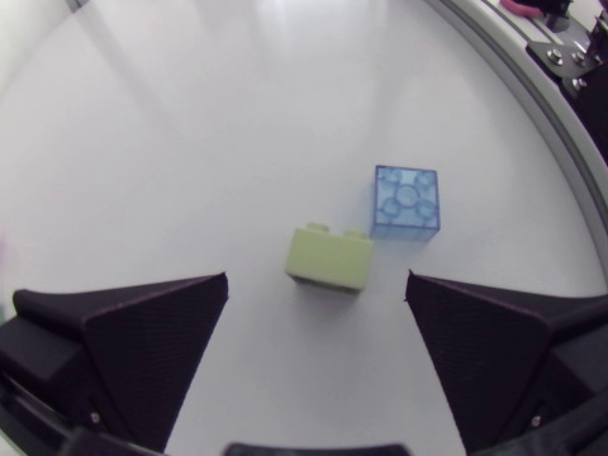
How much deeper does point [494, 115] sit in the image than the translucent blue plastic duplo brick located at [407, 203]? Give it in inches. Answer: about 1.3 inches
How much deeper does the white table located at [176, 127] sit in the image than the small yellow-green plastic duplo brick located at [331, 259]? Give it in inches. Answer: about 2.9 inches
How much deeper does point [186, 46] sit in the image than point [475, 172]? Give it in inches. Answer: about 2.9 inches
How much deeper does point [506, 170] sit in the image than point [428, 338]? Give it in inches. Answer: about 2.3 inches
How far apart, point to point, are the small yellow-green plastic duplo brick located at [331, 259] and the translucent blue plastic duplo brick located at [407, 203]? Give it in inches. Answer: about 1.8 inches
